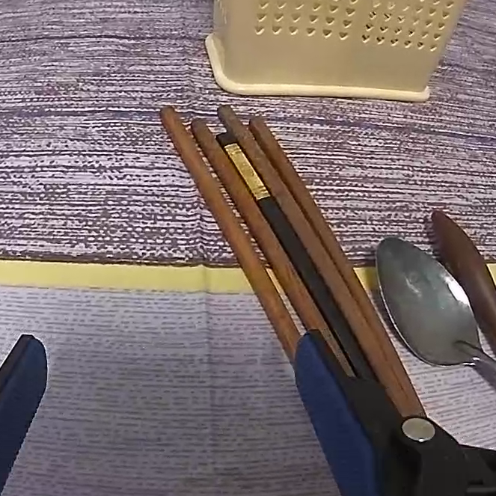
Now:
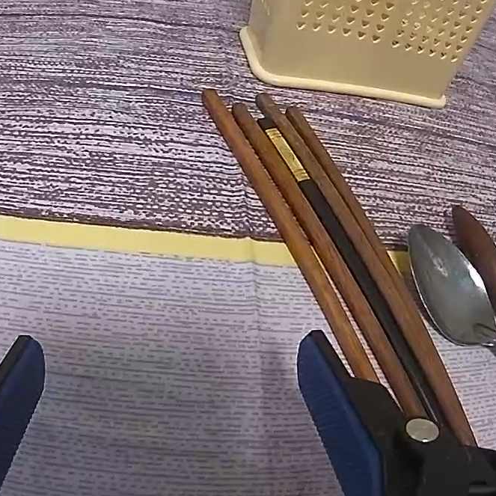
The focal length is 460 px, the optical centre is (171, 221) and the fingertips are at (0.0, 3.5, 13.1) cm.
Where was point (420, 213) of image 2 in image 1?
[397, 222]
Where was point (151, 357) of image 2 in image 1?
[98, 396]
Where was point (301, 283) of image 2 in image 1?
[258, 310]
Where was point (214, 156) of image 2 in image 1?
[170, 179]
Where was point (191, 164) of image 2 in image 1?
[146, 190]
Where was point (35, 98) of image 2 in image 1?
out of view
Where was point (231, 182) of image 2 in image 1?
[187, 205]
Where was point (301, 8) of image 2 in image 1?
[256, 12]
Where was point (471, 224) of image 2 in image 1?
[452, 230]
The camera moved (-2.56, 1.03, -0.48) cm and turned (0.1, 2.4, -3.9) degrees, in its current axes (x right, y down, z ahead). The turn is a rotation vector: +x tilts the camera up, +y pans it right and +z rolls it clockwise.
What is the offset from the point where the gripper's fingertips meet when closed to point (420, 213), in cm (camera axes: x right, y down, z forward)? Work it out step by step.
Match in image 1: (397, 222)
Lens distortion: too large to triangulate
Depth ≈ 18.8 cm
Right of the camera ≈ 11.4 cm
Down from the camera ≈ -0.3 cm
From the fingertips = (right, down, depth) − fingertips = (11.4, -0.3, 18.8) − (0.0, 3.5, 13.1) = (11.4, -3.8, 5.7) cm
If I closed now, would that point be between the fingertips? no
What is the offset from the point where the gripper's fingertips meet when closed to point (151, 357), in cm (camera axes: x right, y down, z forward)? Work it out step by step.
Match in image 1: (98, 396)
Lens distortion: significant, but it mostly cancels in the depth
Without the rotation = (98, 396) rotated by (-0.1, -2.4, 3.9) degrees = (66, 392)
Shift in x = 66 − 151 = -85 px
Pixels from centre = 66 − 171 = -105 px
Depth = (focal length × move right − pixels from centre × move ahead) / shift = (460 × (-2.56) − (-105) × (-0.48)) / (-85) = (-1177.6 − 50.4) / (-85) = -1228 / (-85) = 14.4 cm
Right of the camera ≈ -0.6 cm
Down from the camera ≈ 4.5 cm
From the fingertips = (right, down, depth) − fingertips = (-0.6, 4.5, 14.4) − (0.0, 3.5, 13.1) = (-0.6, 1.0, 1.3) cm
If I closed now, would that point be between the fingertips? maybe
